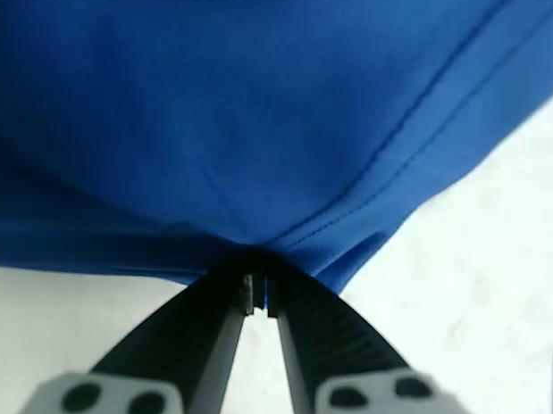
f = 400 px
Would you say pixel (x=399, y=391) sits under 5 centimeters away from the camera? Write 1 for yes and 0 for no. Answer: 0
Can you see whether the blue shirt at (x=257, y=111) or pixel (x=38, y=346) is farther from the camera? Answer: Pixel (x=38, y=346) sits farther back.
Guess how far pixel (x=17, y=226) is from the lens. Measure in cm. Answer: It's 13.0 centimeters away.
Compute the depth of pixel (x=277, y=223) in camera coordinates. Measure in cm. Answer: Approximately 12.4 centimeters.
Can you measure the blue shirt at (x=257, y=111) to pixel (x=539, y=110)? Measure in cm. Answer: My estimate is 6.6 centimeters.
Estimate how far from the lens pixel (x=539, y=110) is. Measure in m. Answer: 0.091 meters from the camera.
